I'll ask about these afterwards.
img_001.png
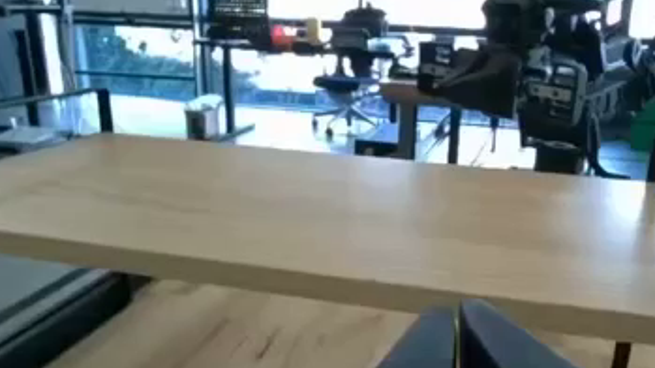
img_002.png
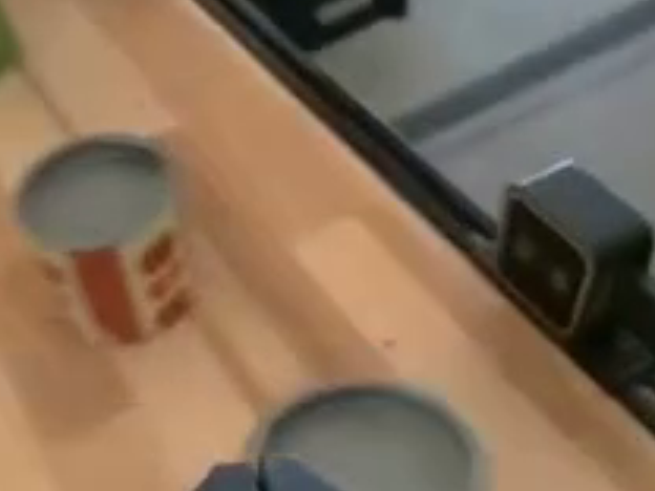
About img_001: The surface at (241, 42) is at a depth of 12.4 feet.
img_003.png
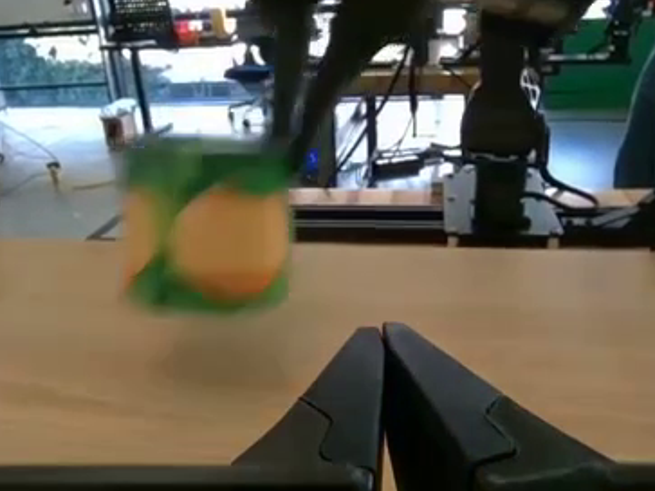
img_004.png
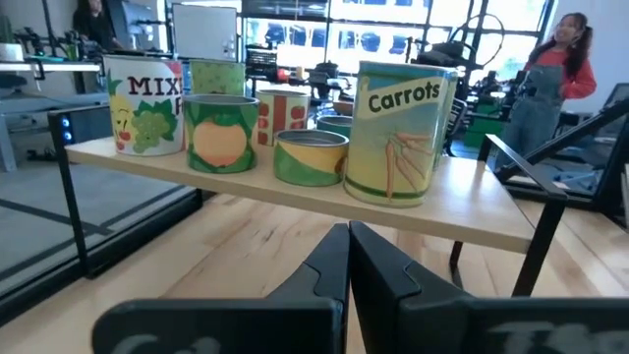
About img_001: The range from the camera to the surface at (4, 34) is 12.4 feet.
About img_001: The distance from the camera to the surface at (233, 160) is 1.3 feet.
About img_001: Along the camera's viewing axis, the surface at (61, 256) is 0.9 feet out.
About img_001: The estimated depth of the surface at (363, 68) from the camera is 11.8 feet.
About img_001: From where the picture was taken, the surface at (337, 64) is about 12.1 feet away.
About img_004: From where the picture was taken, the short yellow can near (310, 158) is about 0.8 feet away.
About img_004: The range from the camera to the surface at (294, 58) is 11.7 feet.
